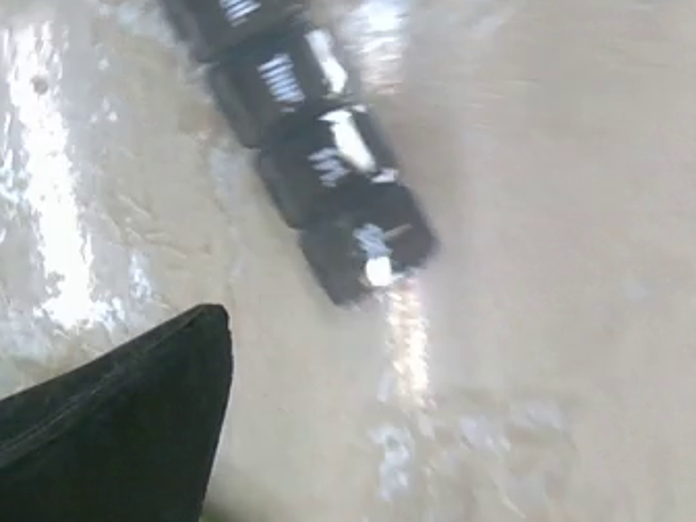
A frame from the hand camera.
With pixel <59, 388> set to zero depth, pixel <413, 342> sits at seven inches.
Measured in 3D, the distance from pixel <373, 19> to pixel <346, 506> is seven inches.
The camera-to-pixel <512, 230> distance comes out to eleven inches.
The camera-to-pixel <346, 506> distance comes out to twelve inches.
